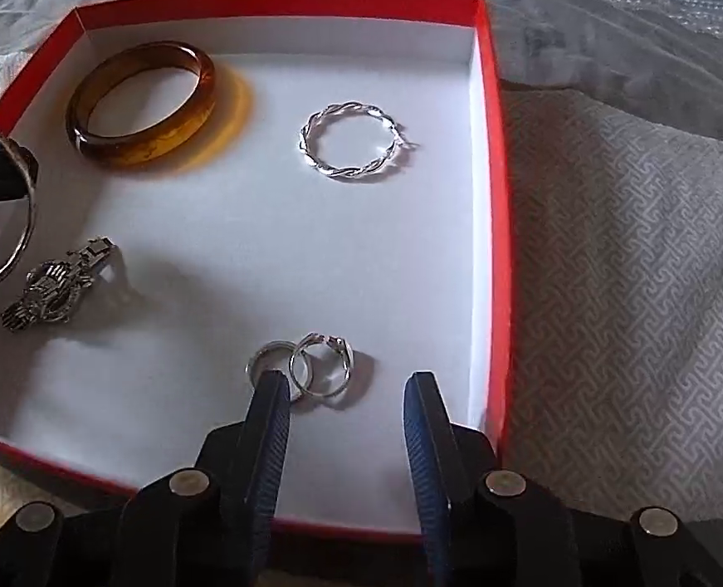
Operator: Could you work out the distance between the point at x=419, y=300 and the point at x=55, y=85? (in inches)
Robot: 7.8in.
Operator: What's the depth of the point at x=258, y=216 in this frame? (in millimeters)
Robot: 183mm.
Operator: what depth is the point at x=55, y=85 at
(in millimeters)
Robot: 201mm.
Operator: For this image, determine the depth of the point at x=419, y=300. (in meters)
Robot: 0.166m.
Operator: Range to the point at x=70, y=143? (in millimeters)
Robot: 197mm.
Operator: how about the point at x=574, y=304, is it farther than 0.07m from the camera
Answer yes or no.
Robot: Yes.
